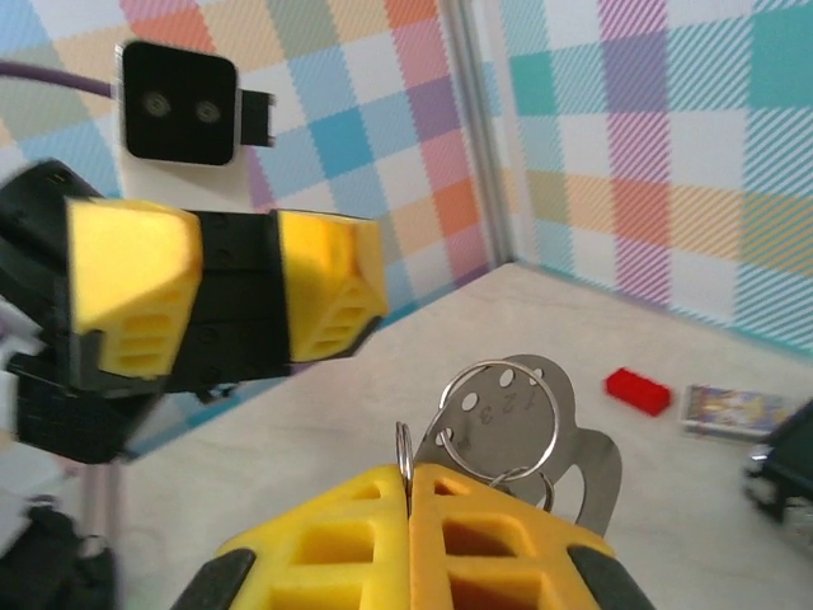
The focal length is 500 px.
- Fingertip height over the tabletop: 33.1cm.
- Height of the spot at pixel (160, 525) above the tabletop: 0.0cm.
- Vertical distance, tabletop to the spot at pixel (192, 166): 38.4cm.
